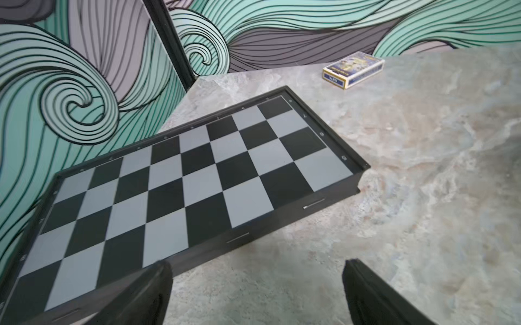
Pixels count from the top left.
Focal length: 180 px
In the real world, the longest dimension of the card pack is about 0.095 m.
